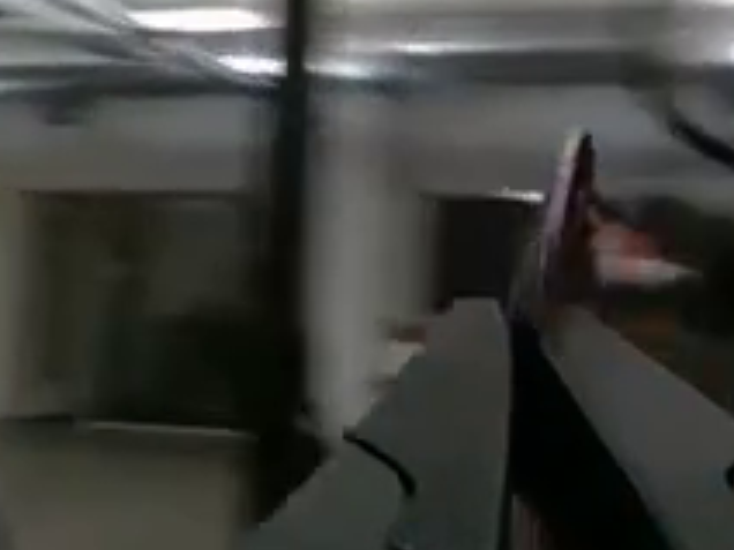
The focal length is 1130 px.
Which one is more distant from the lens: pixel 32,63 or pixel 278,447? -> pixel 32,63
Give me the depth of pixel 361,164. -> around 16.5 ft
Verify: pixel 379,454 has smaller depth from the camera than pixel 8,74. -> yep
Guess how far pixel 105,63 is from the lens. -> around 16.6 ft
